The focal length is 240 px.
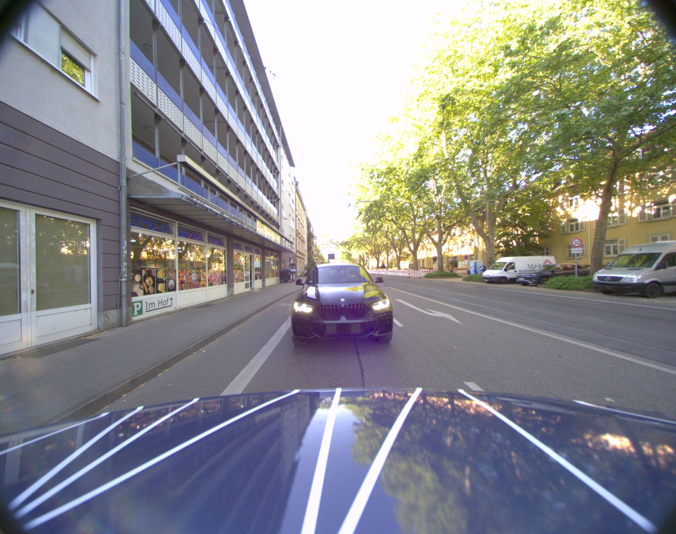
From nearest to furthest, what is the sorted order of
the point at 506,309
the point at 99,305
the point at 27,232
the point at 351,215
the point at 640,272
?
the point at 27,232, the point at 99,305, the point at 506,309, the point at 640,272, the point at 351,215

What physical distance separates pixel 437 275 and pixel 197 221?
31484 mm

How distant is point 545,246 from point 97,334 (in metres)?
41.1

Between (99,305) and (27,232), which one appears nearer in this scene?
(27,232)

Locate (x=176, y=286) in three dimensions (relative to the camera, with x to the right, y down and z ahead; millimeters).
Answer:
(-5440, 578, 7944)

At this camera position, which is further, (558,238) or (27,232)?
(558,238)

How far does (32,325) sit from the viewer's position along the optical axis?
13.4 feet

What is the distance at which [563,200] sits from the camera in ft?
91.9

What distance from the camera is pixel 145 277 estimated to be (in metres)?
6.61

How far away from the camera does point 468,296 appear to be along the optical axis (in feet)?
41.3

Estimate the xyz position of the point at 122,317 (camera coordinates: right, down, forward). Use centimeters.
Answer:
(-508, 113, 557)

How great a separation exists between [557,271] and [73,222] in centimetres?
2426

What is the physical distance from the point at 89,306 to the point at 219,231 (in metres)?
5.92

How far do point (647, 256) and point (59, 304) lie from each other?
21237 millimetres

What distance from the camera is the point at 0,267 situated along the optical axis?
3722 mm

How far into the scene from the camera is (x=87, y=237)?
5.02 metres

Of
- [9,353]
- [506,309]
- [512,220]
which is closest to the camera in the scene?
[9,353]

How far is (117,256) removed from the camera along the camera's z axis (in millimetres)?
5471

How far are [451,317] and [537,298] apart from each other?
6715mm

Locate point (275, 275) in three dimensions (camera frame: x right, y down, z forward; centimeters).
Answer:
(-607, 60, 2240)

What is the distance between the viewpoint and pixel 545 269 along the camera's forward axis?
732 inches

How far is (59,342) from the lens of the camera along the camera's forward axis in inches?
176

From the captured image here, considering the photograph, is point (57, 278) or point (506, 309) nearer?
point (57, 278)
